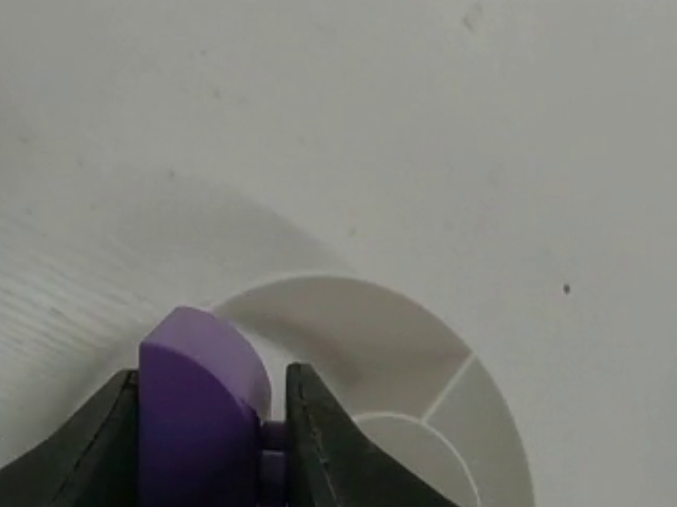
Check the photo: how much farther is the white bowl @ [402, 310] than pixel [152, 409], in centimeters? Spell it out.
Fifteen centimetres.
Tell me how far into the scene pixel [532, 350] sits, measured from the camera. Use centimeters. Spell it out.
Forty-two centimetres.
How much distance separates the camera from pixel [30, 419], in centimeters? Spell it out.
Twenty-nine centimetres.
